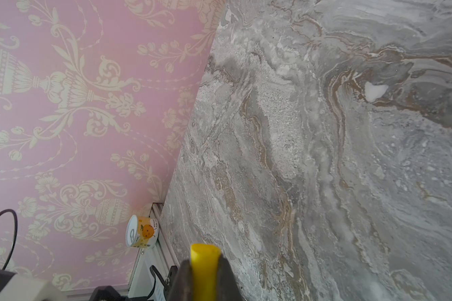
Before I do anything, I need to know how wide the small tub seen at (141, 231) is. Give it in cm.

8.6 centimeters.

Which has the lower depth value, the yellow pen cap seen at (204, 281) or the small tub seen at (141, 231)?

The yellow pen cap.

